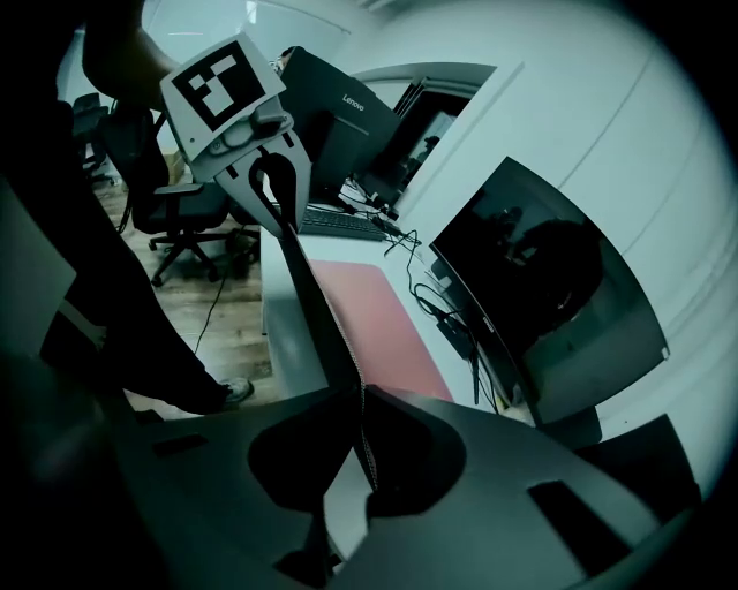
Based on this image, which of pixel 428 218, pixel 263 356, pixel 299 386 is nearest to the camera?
pixel 299 386

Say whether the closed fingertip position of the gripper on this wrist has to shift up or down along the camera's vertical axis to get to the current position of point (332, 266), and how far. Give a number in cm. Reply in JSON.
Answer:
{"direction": "up", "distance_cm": 12.7}

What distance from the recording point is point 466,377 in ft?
1.30

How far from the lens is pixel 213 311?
3.028 feet

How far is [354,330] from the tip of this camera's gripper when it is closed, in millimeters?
217

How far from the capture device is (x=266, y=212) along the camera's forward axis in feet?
0.51

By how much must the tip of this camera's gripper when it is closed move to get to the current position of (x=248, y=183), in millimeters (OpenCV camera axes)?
(-100, -156, 15)

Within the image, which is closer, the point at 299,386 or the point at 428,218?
the point at 299,386

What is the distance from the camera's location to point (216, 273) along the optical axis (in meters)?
1.07

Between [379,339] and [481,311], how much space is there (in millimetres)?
299

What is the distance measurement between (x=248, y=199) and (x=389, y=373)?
322 millimetres

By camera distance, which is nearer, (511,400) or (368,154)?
(511,400)

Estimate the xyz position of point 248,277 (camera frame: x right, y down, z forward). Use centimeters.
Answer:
(-92.2, -16.3, 118.6)

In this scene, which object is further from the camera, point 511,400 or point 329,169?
point 329,169

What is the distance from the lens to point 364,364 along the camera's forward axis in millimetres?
287

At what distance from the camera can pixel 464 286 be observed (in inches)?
18.06

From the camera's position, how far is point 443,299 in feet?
1.88

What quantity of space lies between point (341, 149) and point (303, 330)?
62.2 cm

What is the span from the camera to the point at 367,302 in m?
0.39

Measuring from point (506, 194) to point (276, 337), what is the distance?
0.61 meters

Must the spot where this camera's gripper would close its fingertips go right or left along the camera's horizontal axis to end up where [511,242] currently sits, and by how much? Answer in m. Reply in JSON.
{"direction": "right", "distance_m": 0.366}

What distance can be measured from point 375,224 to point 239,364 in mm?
1037

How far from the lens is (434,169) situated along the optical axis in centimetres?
69.7

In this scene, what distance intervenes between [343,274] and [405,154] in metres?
1.11

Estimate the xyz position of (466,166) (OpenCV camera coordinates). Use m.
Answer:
(0.424, -0.569, 0.585)

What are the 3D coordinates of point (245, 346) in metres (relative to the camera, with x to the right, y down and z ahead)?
(-0.741, 0.291, 0.903)

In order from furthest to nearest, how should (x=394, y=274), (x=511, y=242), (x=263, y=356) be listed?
(x=263, y=356) > (x=394, y=274) > (x=511, y=242)
